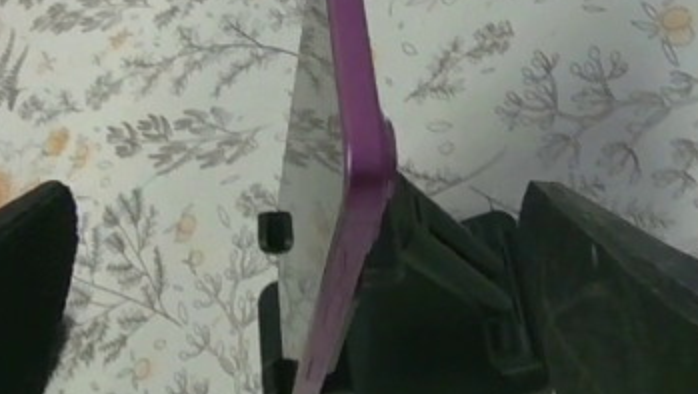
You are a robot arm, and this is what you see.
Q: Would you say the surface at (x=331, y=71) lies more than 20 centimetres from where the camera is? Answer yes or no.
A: no
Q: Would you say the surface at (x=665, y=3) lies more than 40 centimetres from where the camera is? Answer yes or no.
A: no
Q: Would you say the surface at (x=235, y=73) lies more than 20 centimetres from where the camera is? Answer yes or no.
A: yes
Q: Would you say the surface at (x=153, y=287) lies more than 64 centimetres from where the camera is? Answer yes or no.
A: no
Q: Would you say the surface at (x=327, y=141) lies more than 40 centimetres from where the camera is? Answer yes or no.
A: no
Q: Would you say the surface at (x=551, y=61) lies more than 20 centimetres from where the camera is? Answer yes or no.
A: yes
